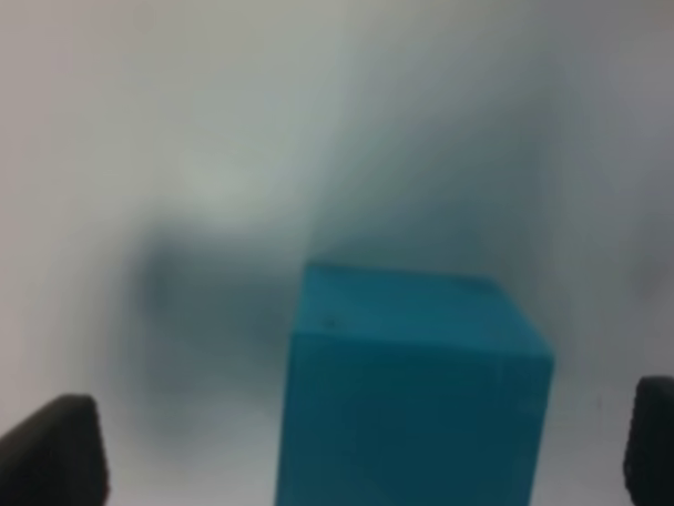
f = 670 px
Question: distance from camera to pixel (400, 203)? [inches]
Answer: 5.2 in

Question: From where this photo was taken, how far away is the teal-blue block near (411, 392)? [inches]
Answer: 4.0 in

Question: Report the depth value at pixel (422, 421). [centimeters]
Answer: 10.2 cm

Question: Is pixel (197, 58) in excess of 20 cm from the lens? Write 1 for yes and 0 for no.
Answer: 0

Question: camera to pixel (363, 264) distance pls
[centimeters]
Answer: 13.5 cm

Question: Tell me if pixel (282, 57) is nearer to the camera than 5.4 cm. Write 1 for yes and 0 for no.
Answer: 0

